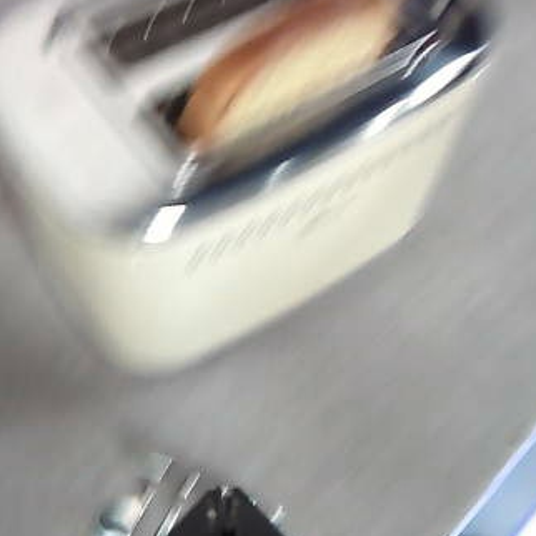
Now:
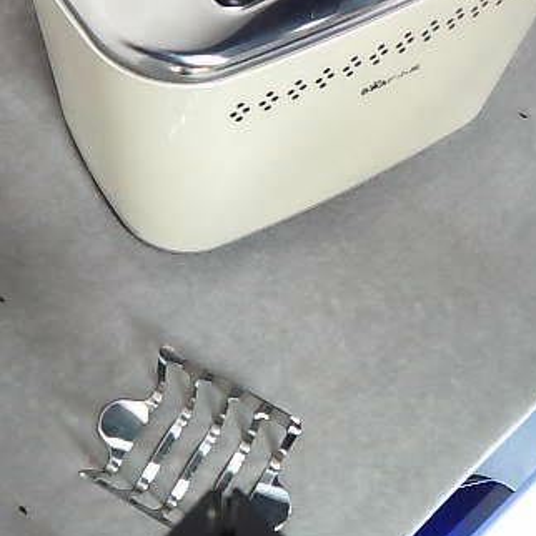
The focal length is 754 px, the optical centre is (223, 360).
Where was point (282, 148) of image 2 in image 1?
[238, 278]
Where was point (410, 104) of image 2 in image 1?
[347, 229]
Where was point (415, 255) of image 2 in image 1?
[369, 355]
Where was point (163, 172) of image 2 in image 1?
[135, 307]
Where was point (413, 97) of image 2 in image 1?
[349, 223]
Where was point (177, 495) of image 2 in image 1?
out of view
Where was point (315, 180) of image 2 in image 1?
[271, 299]
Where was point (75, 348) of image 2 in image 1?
[64, 467]
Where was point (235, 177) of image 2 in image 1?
[199, 305]
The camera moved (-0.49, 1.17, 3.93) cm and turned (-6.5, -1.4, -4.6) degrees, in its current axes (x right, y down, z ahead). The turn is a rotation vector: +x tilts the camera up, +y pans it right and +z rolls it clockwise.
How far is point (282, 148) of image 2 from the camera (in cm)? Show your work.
In image 1: (238, 278)
Lens distortion: small
With the camera's turn undone = (238, 278) rotated by (6.5, 1.4, 4.6) degrees = (267, 192)
Disparity in y = 192 - 148 = 44 px
Pixels from centre = 192 - 360 = -168 px
Depth = (focal length · move down - pixels from centre · move ahead) / disparity = (754 · 1.17 - (-168) · 3.93) / 44 = (882.18 - (-660.24)) / 44 = 1542.42 / 44 = 35.1 cm
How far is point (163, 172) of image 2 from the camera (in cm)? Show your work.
In image 1: (135, 307)
Lens distortion: small
With the camera's turn undone = (135, 307) rotated by (6.5, 1.4, 4.6) degrees = (160, 214)
Disparity in y = 214 - 172 = 42 px
Pixels from centre = 214 - 360 = -146 px
Depth = (focal length · move down - pixels from centre · move ahead) / disparity = (754 · 1.17 - (-146) · 3.93) / 42 = (882.18 - (-573.78)) / 42 = 1455.96 / 42 = 34.7 cm
